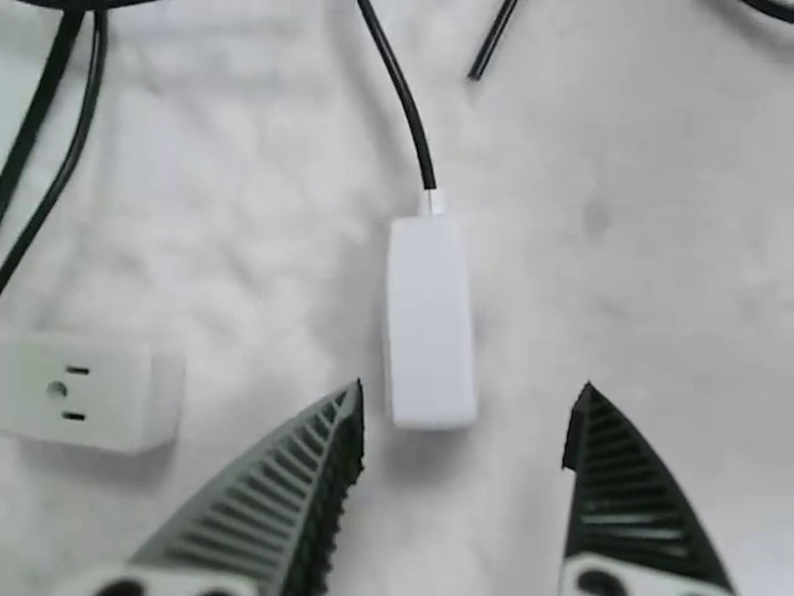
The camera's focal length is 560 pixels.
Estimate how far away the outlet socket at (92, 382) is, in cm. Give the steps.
Real size ≈ 3.1 cm
Endpoints: (92, 334), (92, 447)
Size in pixels = 447 - 334 = 113 px
Distance from the camera = focal length * real size / size in pixels = 560 * 3.1 / 113 = 15.4 cm
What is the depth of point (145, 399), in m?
0.15
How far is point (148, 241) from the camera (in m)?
0.18
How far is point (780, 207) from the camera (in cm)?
15.3
